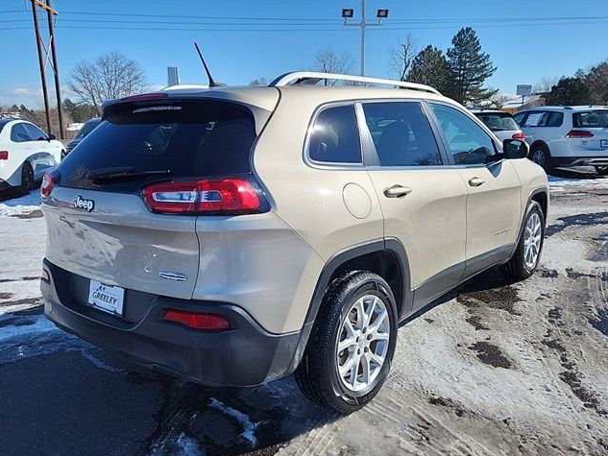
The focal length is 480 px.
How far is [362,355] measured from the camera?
108 inches

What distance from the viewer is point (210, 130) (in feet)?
7.56

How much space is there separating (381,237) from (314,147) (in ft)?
2.11

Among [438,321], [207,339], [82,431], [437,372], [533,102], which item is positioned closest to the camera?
[207,339]

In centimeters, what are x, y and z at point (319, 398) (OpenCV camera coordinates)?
(8, 90, 255)

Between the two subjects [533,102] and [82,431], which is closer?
[82,431]

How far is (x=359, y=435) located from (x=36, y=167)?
1000cm

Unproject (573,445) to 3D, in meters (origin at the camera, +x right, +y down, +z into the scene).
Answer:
(1.37, 1.10, 2.45)

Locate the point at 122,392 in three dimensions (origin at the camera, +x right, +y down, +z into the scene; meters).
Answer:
(-1.09, 0.99, 2.90)

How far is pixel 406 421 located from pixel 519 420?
0.62m

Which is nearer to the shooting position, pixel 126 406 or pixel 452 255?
pixel 126 406

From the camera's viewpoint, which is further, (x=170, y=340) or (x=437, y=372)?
(x=437, y=372)

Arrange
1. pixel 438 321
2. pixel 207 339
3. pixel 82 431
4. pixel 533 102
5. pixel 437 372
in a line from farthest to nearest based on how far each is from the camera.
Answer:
pixel 533 102 → pixel 438 321 → pixel 437 372 → pixel 82 431 → pixel 207 339

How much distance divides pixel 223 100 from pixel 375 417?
1.88 metres

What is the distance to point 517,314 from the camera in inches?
160

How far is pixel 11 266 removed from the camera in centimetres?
531

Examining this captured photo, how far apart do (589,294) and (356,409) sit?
9.86 feet

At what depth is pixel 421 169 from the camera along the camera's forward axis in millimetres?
3166

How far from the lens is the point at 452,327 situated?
12.5 feet

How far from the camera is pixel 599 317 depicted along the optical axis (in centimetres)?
399

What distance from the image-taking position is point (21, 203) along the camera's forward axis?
9.19 meters

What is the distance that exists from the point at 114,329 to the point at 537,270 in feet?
14.7

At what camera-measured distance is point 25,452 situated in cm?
240
